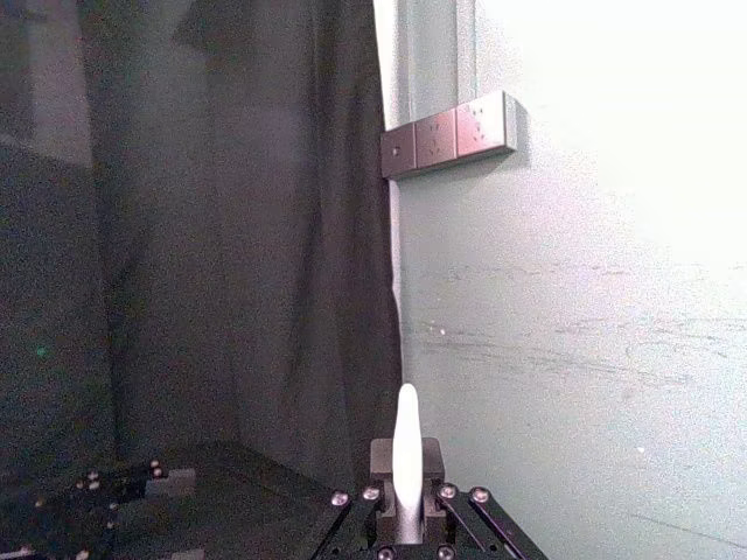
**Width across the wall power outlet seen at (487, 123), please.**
approx. 3.6 in

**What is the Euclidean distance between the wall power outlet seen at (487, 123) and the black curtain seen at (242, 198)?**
approx. 16.4 in

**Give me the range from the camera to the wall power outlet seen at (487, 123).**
approx. 27.6 in

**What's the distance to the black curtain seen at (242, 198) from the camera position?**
approx. 30.6 in

